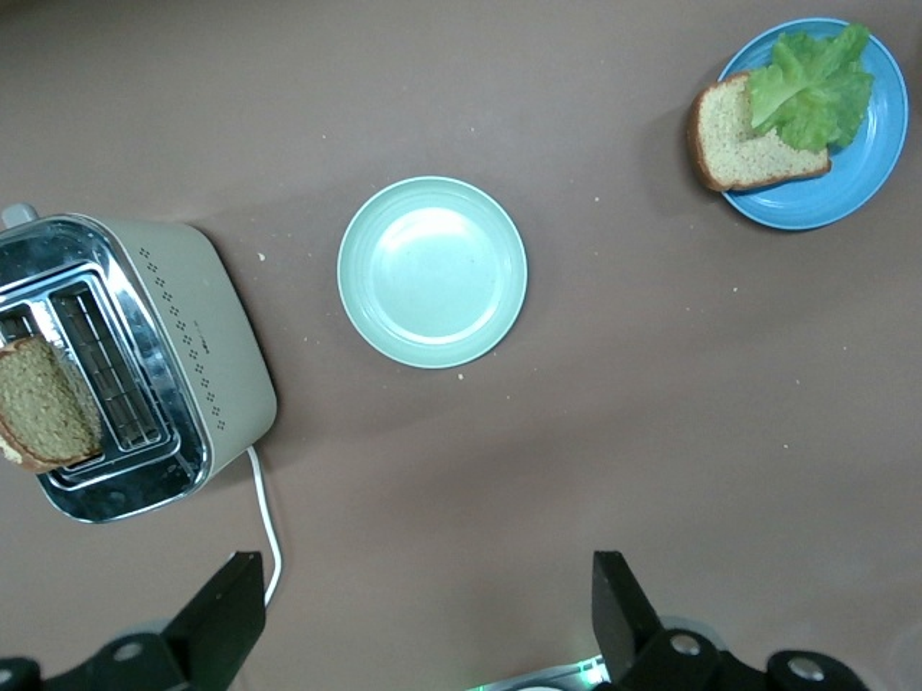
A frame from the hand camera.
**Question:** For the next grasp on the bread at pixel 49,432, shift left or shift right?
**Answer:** left

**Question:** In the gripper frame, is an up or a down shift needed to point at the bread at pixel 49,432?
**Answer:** down

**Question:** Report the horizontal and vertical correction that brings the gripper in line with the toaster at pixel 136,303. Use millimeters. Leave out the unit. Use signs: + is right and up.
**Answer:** (-250, +76)

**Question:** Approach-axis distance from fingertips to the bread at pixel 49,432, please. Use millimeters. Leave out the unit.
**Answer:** 272

